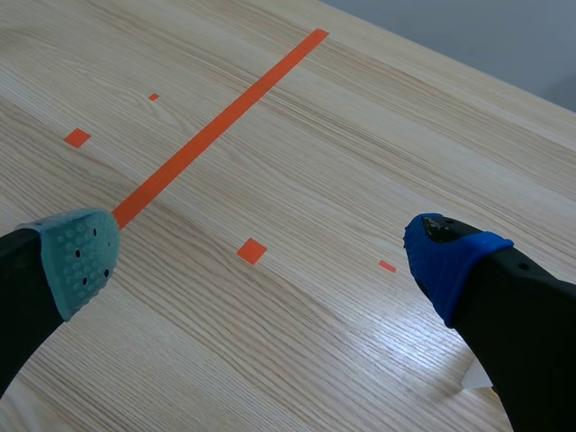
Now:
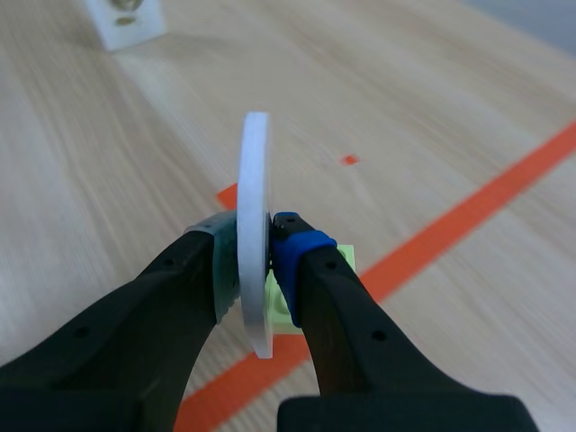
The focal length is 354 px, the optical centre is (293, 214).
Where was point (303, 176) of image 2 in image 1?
[124, 113]
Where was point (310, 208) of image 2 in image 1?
[131, 131]
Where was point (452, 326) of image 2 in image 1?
[225, 171]
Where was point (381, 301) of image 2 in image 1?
[183, 171]
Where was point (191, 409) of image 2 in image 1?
hidden
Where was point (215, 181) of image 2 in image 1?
[61, 130]
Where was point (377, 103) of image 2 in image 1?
[169, 54]
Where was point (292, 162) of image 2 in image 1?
[114, 106]
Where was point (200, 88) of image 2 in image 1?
[29, 69]
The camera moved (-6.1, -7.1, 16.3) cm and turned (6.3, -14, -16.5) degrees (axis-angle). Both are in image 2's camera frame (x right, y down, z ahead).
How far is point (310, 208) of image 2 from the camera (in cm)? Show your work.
Same point in image 1: (131, 131)
Lens distortion: small
With the camera's turn undone = (131, 131) rotated by (-6.3, 14, 16.5) degrees = (250, 148)
Shift in x = 250 − 310 = -60 px
Pixels from centre = 250 − 293 = -43 px
Depth = (focal length × move right − pixels from centre × move ahead) / shift = (354 × (-6.1) − (-43) × 16.3) / (-60) = (-2159.4 − (-700.9)) / (-60) = -1458.5 / (-60) = 24.3 cm
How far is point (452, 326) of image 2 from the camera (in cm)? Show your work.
Same point in image 1: (225, 171)
Lens distortion: small
With the camera's turn undone = (225, 171) rotated by (-6.3, 14, 16.5) degrees = (321, 205)
Shift in x = 321 − 452 = -131 px
Pixels from centre = 321 − 293 = 28 px
Depth = (focal length × move right − pixels from centre × move ahead) / shift = (354 × (-6.1) − 28 × 16.3) / (-131) = (-2159.4 − 456.4) / (-131) = -2615.8 / (-131) = 20.0 cm
